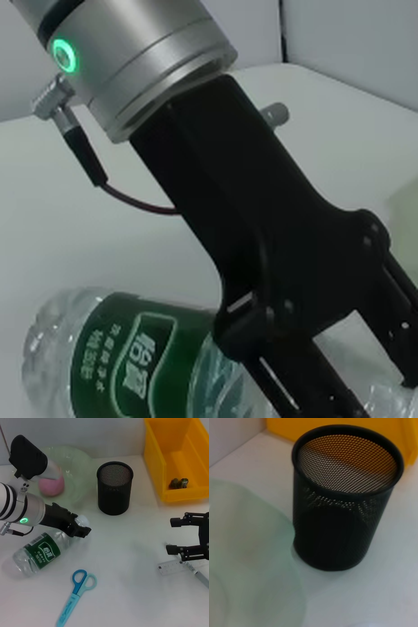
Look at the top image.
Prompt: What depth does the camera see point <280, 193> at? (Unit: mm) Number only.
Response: 357

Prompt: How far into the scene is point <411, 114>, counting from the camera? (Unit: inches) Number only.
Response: 32.1

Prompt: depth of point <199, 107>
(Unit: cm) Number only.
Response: 35.6

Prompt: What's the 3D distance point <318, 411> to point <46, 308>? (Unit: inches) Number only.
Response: 5.8

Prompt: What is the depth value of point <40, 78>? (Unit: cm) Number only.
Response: 91.4

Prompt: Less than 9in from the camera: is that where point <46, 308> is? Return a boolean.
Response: false

